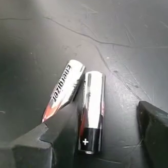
The lateral offset of the silver battery @ [92, 111] from the gripper fingertips is 10 millimeters left.
